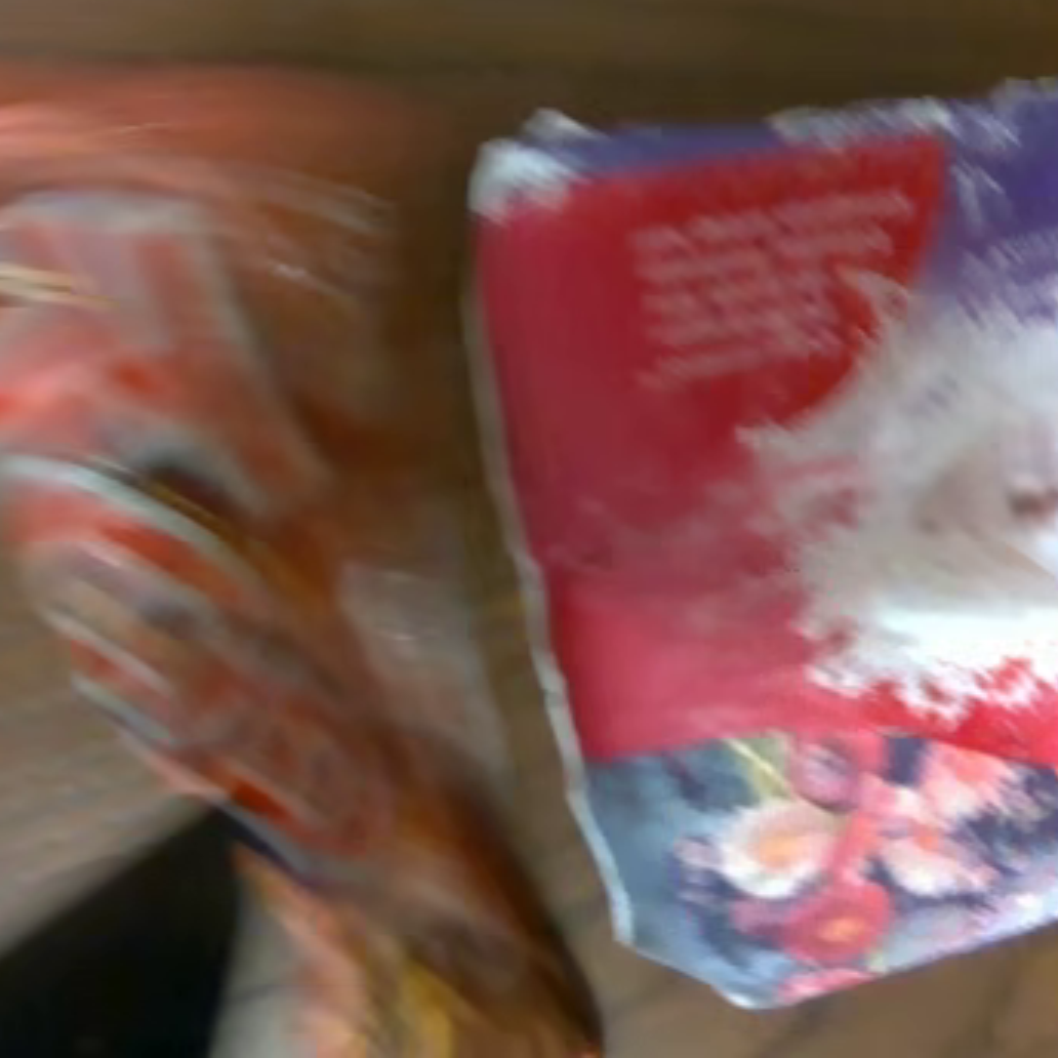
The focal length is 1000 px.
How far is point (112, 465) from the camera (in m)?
0.160
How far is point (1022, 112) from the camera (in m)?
0.144
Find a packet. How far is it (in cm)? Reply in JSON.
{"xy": [918, 401], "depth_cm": 13.6}
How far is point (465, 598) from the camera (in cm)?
17.9
